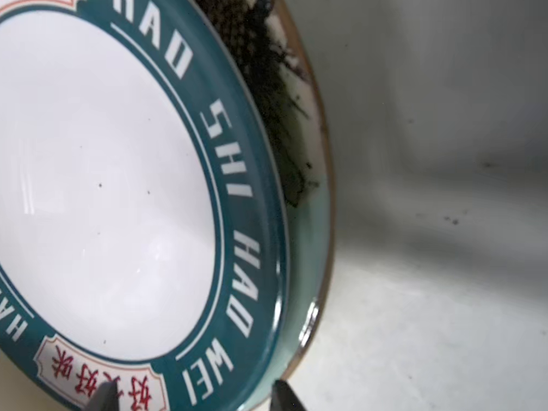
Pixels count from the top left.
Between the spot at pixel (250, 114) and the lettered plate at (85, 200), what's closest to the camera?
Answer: spot at pixel (250, 114)
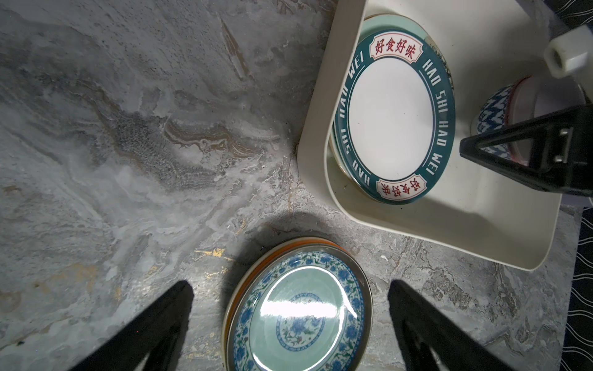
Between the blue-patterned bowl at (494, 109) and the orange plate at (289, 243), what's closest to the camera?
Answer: orange plate
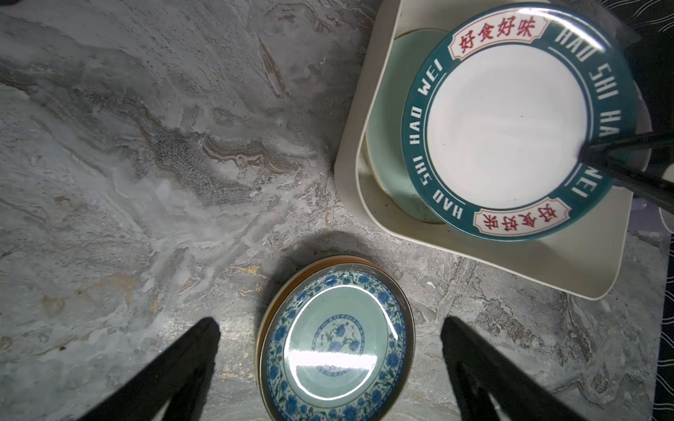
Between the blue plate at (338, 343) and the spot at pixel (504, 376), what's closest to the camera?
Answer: spot at pixel (504, 376)
